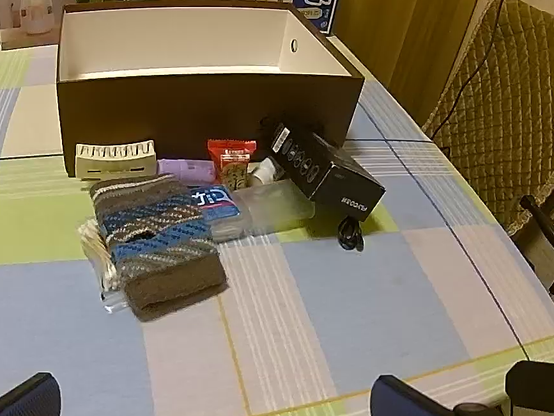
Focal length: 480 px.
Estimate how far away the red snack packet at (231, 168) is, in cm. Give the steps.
Actual size ≈ 5.2 cm
Edge pixels: (231, 139), (231, 188)
Apparent size = 188 − 139 = 49 px
Distance = focal length × actual size / apparent size = 480 × 5.2 / 49 = 50.9 cm
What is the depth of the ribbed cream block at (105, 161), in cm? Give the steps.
Actual size ≈ 8.5 cm
Edge pixels: (75, 163), (156, 159)
Apparent size = √((156 − 75)² + (163 − 159)²) = 81 px
Distance = focal length × actual size / apparent size = 480 × 8.5 / 81 = 50.4 cm
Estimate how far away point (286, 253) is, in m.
0.464
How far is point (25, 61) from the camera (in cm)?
67.7
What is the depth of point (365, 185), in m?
0.446
